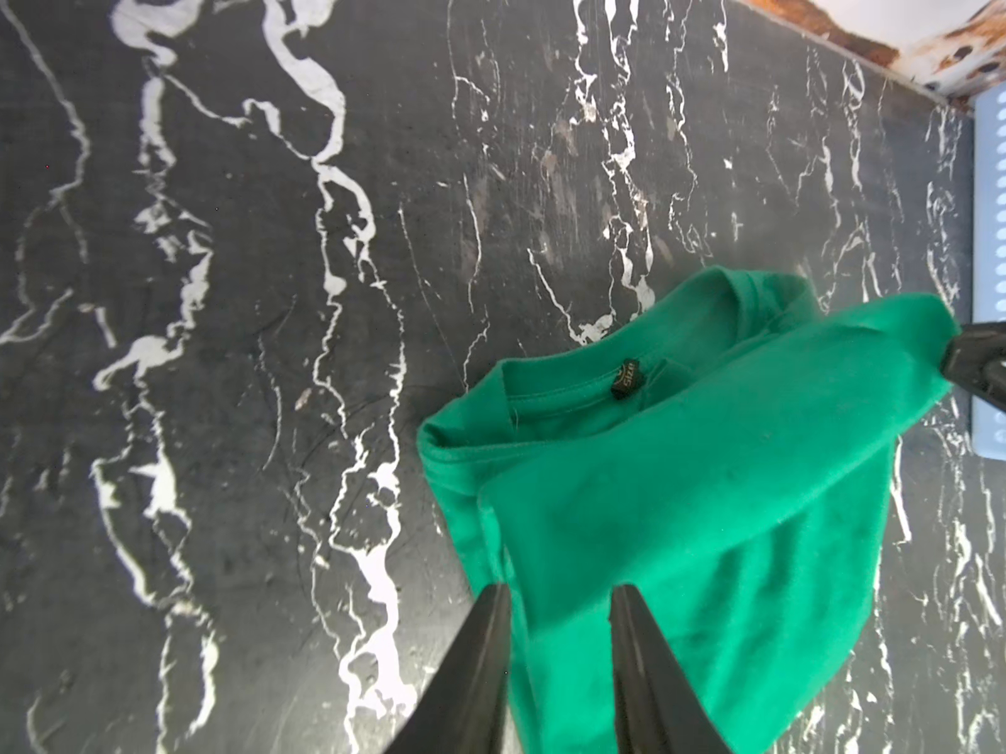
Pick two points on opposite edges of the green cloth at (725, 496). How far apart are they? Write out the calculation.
Physical span ≈ 19.8 cm
Edges: (656, 305), (802, 708)
Span in the image = √((802 - 656)² + (708 - 305)²) = 429 px
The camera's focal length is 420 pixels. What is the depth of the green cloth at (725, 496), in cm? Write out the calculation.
Depth = focal length × physical span / span in the image = 420 × 19.8 / 429 = 19.4 cm
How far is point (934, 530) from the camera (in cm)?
32.1
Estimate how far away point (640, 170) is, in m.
0.208
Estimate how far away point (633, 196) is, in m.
0.205
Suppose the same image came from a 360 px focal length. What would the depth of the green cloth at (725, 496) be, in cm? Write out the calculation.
Depth = focal length × physical span / span in the image = 360 × 19.8 / 429 = 16.6 cm
